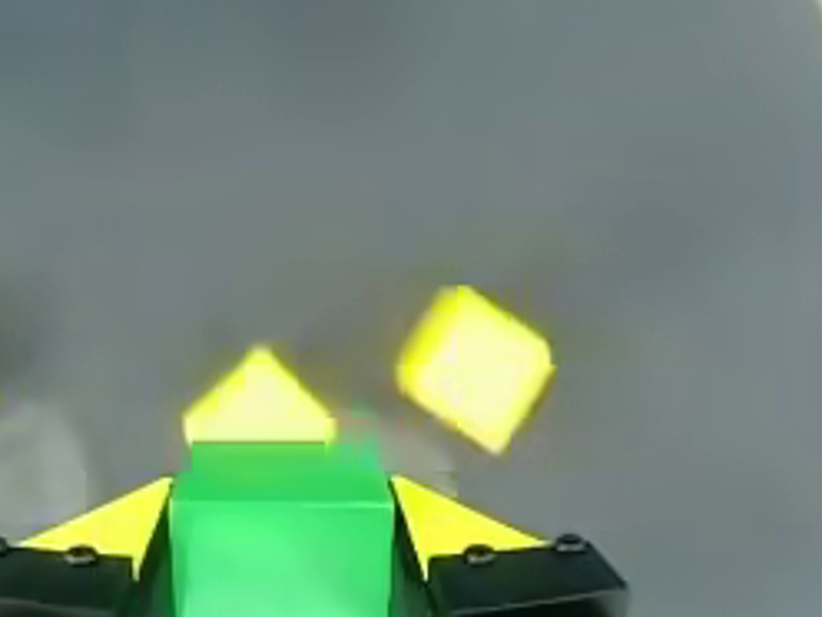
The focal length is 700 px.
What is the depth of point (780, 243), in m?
0.21
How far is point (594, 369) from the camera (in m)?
0.20
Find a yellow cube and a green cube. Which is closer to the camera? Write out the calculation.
Yellow cube: at (472, 366), depth ≈ 17.6 cm
Green cube: at (280, 525), depth ≈ 11.0 cm
Comparison: 11.0 < 17.6
Closer: green cube
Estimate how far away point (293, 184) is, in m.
0.21
